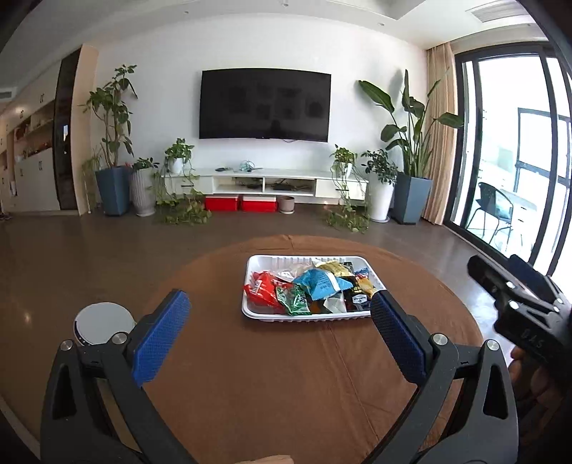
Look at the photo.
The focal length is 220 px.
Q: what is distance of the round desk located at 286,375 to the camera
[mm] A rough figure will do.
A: ~247 mm
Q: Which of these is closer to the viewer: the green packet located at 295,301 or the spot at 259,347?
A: the spot at 259,347
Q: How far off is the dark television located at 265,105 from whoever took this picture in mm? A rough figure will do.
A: ~1973 mm
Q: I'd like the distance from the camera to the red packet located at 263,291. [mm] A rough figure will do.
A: ~350 mm
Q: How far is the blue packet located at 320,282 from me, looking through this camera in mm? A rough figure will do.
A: ~361 mm
